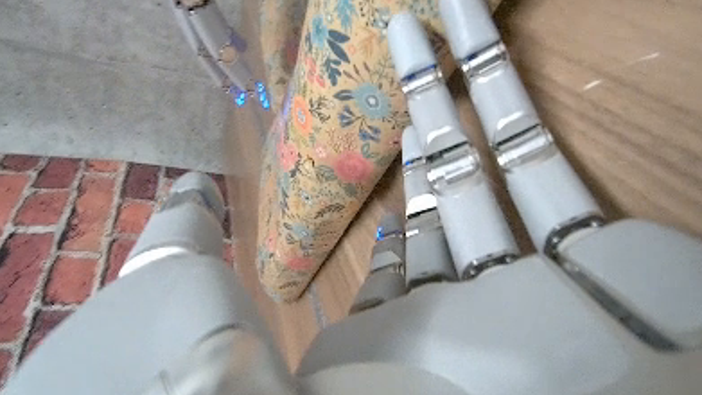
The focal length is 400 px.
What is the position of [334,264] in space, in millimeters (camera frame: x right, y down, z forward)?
(-12, 49, 319)

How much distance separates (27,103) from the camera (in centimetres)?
81.8

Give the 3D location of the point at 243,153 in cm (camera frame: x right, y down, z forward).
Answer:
(-19.3, -7.3, 72.5)

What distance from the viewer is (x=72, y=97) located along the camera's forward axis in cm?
83.6

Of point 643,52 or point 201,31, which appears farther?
point 201,31

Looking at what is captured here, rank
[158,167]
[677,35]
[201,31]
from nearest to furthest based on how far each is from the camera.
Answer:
[677,35] < [201,31] < [158,167]

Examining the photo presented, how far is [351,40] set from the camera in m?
0.151

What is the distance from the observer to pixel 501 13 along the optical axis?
0.167 metres

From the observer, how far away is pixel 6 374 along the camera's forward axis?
496mm

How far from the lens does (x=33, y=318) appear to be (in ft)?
1.824

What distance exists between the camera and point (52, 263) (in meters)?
0.628

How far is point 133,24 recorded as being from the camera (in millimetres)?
795

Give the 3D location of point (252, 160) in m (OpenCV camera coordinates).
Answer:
(-0.155, -0.054, 0.637)

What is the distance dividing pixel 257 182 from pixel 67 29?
514 mm

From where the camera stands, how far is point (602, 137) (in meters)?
0.125

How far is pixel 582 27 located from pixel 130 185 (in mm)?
844

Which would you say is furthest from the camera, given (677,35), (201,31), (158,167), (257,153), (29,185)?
(158,167)

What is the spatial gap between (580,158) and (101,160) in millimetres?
919

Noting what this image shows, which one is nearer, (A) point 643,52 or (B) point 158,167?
(A) point 643,52

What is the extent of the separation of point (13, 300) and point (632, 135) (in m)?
0.721

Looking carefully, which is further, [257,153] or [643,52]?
[257,153]

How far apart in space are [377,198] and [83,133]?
0.872m

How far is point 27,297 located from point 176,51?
1.635 ft
